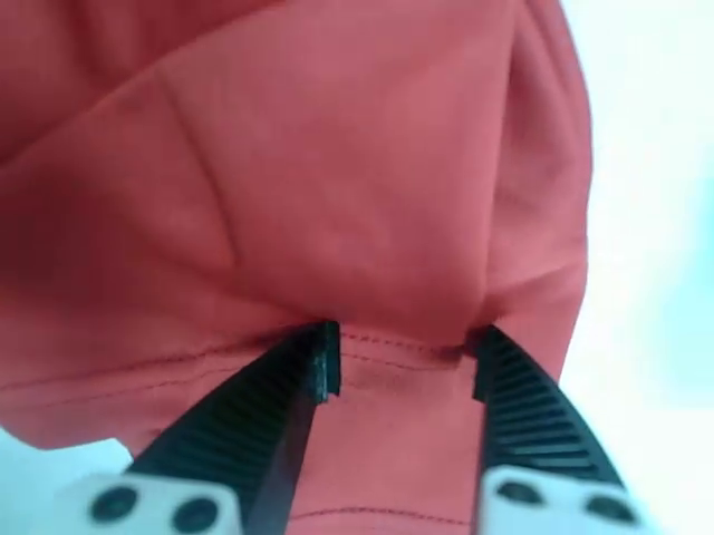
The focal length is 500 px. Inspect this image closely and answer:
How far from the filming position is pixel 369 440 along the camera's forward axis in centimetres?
14.0

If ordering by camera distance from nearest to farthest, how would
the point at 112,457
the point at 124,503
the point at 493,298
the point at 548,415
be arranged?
the point at 124,503 < the point at 548,415 < the point at 493,298 < the point at 112,457

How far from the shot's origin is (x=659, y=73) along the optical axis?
0.312 ft

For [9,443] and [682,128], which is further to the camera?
[9,443]

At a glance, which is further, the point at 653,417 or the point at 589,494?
the point at 653,417

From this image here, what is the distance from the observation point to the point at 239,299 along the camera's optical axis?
5.01 inches

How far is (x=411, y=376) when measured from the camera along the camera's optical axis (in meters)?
0.134

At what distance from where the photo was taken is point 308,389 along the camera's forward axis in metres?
0.113

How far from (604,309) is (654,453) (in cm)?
4.9

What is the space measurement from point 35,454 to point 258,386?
91 mm

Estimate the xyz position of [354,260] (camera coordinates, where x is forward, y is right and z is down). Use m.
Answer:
(0.117, -0.003, -0.002)

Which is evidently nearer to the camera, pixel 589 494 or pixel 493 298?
pixel 589 494

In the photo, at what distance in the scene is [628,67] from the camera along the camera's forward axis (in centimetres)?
9.5

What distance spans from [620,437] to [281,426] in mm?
93

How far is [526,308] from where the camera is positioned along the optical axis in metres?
0.119

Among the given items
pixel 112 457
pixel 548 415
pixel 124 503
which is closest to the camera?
pixel 124 503

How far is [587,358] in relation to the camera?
0.405 feet

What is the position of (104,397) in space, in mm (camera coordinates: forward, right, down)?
(133, -69, 34)

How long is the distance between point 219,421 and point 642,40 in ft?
0.345

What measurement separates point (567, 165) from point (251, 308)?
8.1cm

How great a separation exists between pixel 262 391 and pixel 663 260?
0.091m

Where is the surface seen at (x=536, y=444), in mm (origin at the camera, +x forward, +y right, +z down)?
(89, 30, 31)

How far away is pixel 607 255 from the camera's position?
112 mm
